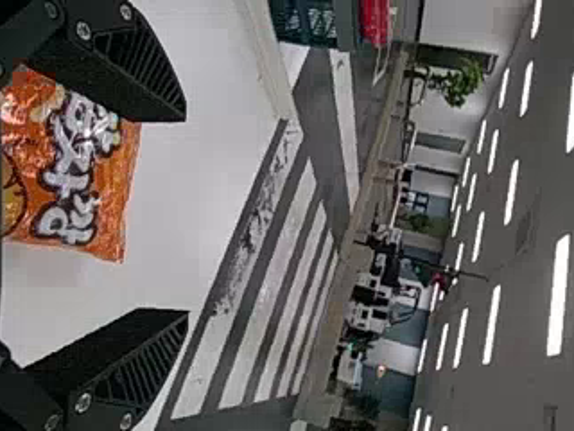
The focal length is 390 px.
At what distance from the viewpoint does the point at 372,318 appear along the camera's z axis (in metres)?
9.498

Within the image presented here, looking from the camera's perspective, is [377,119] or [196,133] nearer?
[196,133]

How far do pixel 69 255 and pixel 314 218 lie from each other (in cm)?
409.8

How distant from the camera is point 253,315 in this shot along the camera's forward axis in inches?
128.07

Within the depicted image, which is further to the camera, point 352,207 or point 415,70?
point 415,70

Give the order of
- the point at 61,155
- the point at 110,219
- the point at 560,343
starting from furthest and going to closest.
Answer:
the point at 560,343
the point at 110,219
the point at 61,155

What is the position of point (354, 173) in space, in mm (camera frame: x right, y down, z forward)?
(1088, -677, 6178)

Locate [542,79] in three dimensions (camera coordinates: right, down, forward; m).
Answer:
(4.540, -2.416, 6.441)

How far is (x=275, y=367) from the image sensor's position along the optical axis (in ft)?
14.214

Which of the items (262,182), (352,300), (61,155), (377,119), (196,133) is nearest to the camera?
(61,155)

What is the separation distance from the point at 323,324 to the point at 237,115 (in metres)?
6.355

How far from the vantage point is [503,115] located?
362.35 inches

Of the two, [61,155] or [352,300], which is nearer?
[61,155]

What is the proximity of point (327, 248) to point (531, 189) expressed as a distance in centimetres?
327.0

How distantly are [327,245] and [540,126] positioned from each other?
3.999 meters

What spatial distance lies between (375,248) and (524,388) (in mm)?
4366

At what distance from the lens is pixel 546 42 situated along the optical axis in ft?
22.164

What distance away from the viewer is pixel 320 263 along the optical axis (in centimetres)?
526.4

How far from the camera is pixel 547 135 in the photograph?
5.436 meters

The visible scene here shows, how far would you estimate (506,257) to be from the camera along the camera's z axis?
600.6cm

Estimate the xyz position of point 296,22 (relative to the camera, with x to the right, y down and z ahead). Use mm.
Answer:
(19, -353, 709)

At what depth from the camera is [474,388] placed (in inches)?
239.22

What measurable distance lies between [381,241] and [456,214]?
614.4 centimetres
